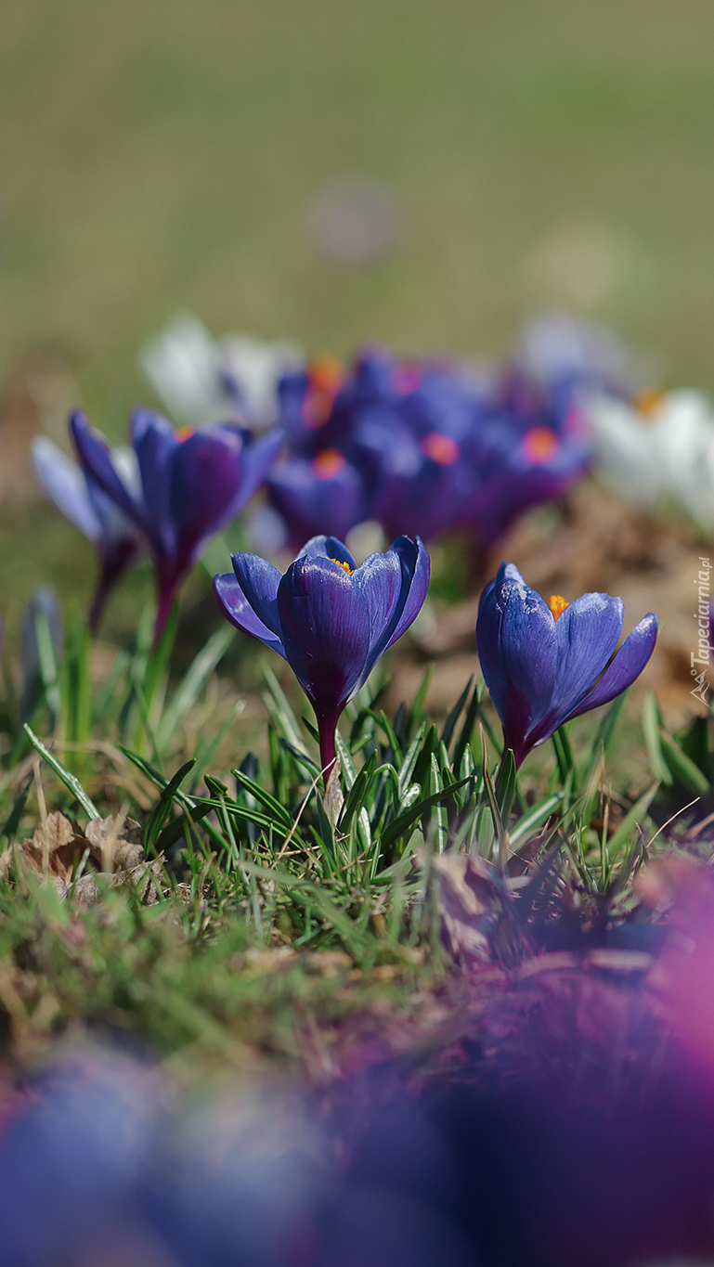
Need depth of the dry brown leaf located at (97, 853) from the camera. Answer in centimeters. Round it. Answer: 31 cm
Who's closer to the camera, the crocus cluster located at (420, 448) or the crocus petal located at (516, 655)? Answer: The crocus petal
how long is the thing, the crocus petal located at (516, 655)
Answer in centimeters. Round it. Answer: 3 cm
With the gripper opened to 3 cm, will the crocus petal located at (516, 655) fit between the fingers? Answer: Yes
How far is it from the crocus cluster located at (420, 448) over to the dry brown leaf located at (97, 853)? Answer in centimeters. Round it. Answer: 19 cm
